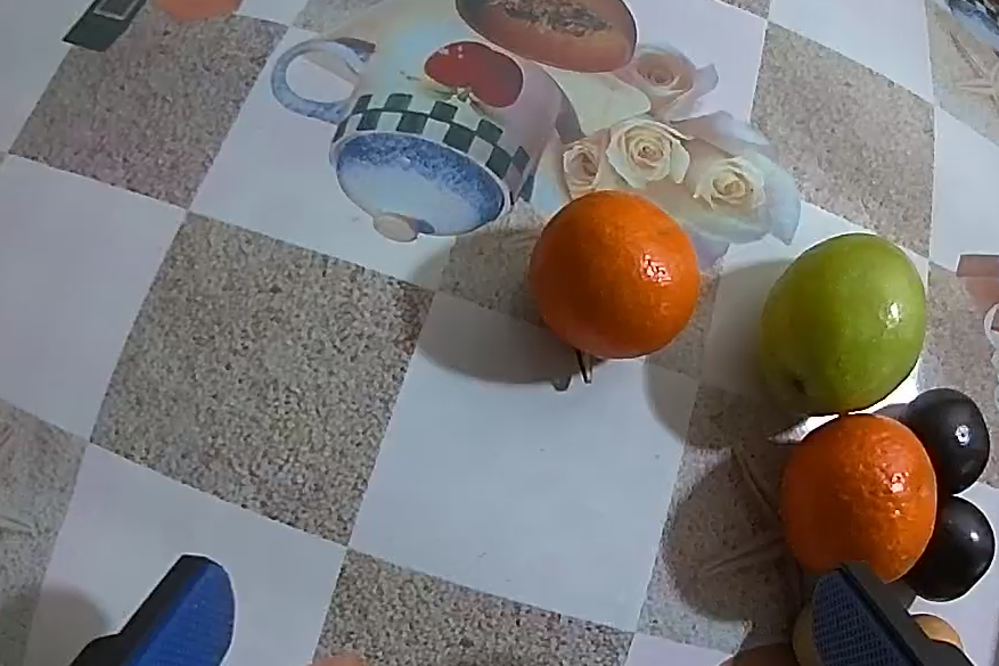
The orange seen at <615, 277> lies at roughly 13.8 cm from the camera.
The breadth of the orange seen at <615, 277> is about 3.6 cm.
